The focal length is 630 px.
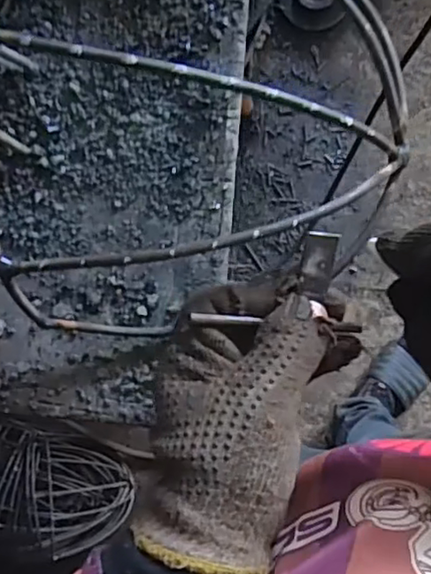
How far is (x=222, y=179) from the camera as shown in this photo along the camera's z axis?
35.7 centimetres

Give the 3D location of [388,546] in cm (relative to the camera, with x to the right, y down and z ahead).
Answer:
(7.3, 11.0, 25.8)

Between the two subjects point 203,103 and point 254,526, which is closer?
point 254,526

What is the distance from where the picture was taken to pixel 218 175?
0.357m

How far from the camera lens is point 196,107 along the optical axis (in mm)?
359

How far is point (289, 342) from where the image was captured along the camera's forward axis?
0.903 ft

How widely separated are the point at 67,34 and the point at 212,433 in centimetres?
25.0

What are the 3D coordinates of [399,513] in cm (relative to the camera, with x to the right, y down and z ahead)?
(8.1, 10.0, 26.9)

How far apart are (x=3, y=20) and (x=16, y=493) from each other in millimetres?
974

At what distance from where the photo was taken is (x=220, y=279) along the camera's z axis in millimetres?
356

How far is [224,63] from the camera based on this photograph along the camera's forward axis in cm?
35.9

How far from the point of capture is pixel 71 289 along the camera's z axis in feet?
1.206

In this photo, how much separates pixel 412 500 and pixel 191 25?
0.907ft

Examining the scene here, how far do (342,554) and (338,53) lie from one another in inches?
44.77

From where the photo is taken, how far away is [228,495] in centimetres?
25.8

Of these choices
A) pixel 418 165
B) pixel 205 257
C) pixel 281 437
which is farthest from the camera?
pixel 418 165

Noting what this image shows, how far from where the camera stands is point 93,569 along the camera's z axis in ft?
0.912

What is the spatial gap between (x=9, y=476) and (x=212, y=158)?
0.998 metres

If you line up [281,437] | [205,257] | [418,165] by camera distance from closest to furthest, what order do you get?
[281,437]
[205,257]
[418,165]

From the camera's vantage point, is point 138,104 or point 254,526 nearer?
point 254,526

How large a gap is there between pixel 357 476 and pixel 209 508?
9.2 cm

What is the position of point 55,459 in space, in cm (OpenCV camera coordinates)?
(-30.4, 32.9, 118.1)

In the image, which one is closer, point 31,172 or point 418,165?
point 31,172
